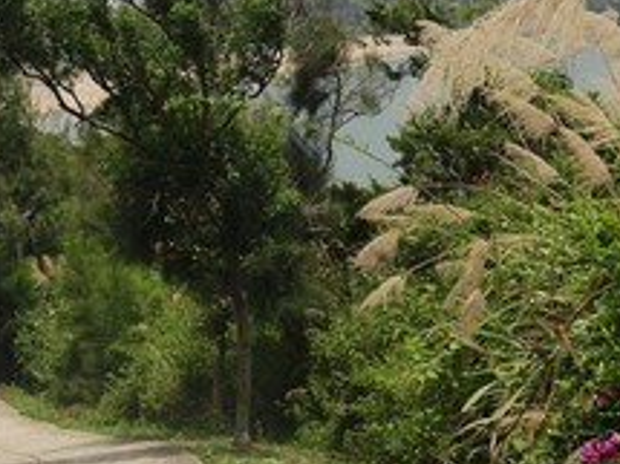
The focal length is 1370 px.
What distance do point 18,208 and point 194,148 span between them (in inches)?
727

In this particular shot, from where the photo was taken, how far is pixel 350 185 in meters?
18.1

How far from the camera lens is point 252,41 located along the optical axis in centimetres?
1527

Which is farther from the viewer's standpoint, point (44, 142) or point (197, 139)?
point (44, 142)

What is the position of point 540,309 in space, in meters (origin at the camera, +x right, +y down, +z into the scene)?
(0.95, 0.32, 5.74)

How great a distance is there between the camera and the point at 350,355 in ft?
40.0

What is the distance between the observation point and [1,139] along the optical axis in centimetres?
3416

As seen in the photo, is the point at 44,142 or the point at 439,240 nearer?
the point at 439,240

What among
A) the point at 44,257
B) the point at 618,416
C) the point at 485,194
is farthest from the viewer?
the point at 44,257

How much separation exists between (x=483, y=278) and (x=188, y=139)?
32.1ft

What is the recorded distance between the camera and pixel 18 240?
3136cm

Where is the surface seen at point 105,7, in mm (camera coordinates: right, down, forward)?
(-2315, -2537, 15347)

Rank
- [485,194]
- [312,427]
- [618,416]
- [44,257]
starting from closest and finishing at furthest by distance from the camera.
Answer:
1. [618,416]
2. [485,194]
3. [312,427]
4. [44,257]

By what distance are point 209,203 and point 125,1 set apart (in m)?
2.50

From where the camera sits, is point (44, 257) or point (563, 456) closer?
point (563, 456)

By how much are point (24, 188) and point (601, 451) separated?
30305 mm

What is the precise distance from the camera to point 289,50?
664 inches

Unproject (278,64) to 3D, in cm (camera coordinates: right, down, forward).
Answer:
(-37, -192, 1570)

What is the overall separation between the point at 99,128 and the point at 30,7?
1680mm

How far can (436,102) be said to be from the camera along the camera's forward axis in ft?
17.9

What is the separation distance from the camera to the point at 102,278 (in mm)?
23932

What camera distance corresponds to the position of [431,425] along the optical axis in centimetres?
667

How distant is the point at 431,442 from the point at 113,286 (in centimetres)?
1765
